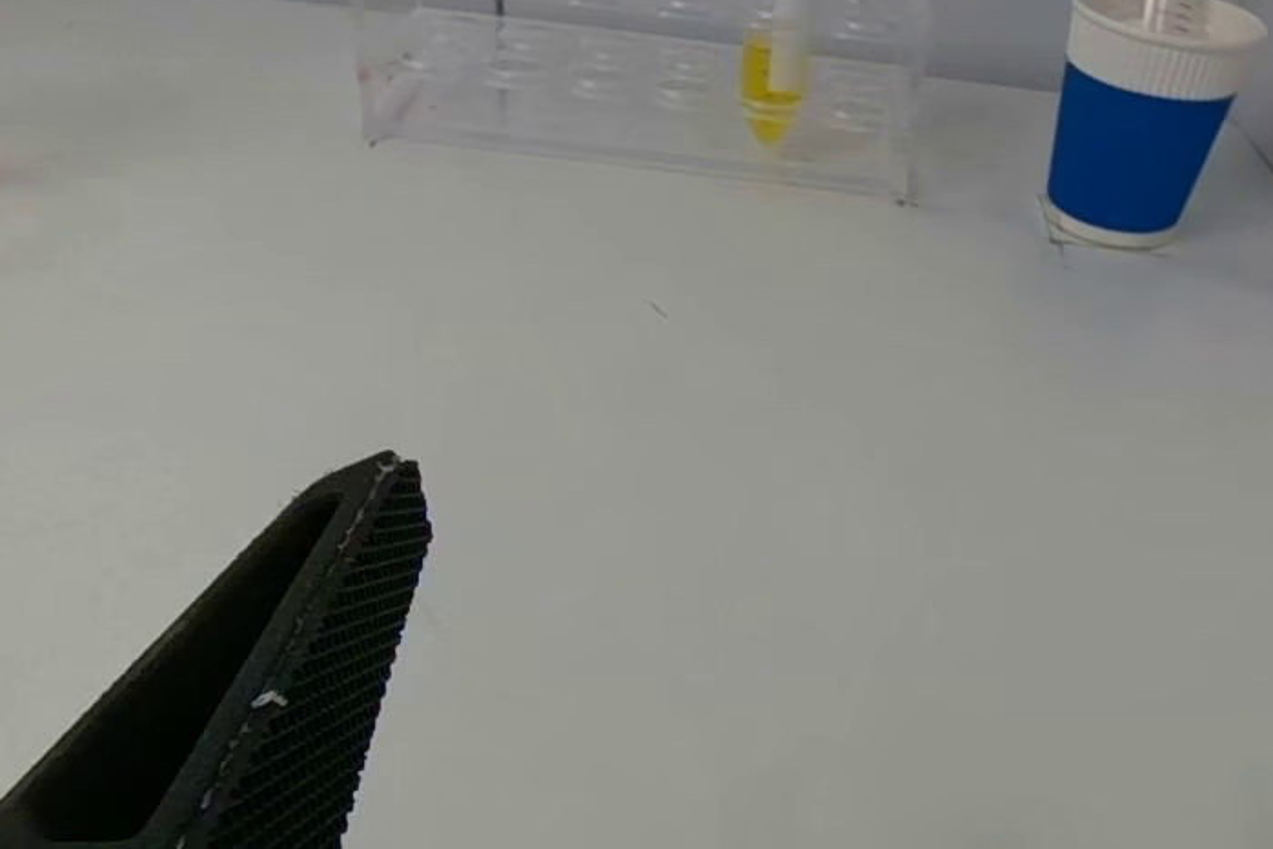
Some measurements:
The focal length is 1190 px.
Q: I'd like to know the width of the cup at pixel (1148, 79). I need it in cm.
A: Around 6.4 centimetres, I'd say.
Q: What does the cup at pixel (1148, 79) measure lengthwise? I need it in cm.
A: Maybe 9.0 centimetres.
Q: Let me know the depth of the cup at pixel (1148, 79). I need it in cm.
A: Around 45.6 centimetres.
